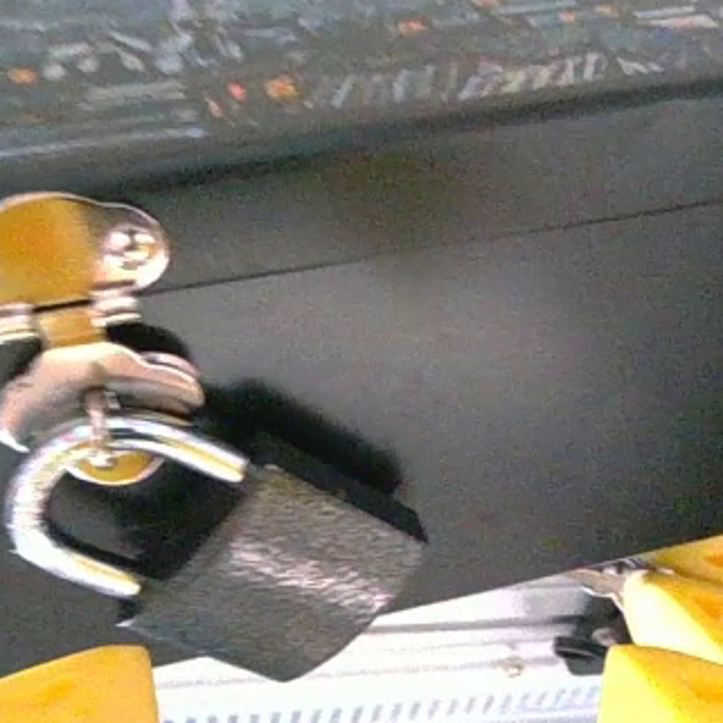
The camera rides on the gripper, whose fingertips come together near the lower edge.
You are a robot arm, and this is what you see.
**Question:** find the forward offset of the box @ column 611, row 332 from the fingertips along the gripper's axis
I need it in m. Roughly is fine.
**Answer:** Roughly 0.04 m.

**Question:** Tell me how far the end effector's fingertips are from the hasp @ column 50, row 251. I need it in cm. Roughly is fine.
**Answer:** 6 cm, roughly.

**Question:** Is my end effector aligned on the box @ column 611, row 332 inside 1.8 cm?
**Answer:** Nope.

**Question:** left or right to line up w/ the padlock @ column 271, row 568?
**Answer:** Should be left.

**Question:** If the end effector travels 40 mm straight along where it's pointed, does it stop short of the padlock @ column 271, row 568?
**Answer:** Nope.

